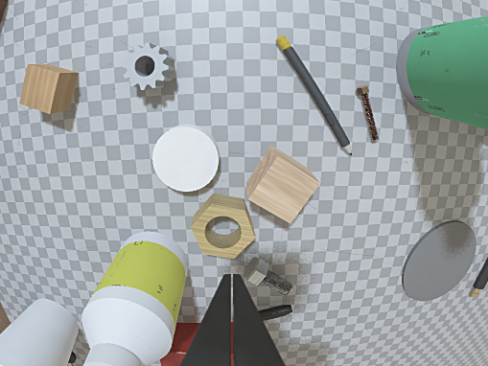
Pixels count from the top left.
What does the arm have to do, in the gripper's frame, to bring its fingertips to the bottle near column 133, row 311 in cm? Round it.
left 5 cm, then down 2 cm, then back 0 cm
Is the cube near column 281, row 185 leftwards compared to the claw? Return a boolean.
false
If the hand keeps moving straight where it points, how far until the fingertips are level with the nut in cm? Round it.
approx. 7 cm
Which do the jaws come closer to, the pen or the cap near column 186, row 157?
the cap
How far must I push the gripper forward so the fingertips line up with the cube near column 281, row 185 in cm? Round it.
approx. 5 cm
Please say distance from gripper finger tip until the plug. (Unit: cm) Round it.
approx. 12 cm
Would you say the gear is left or right of the gripper?
left
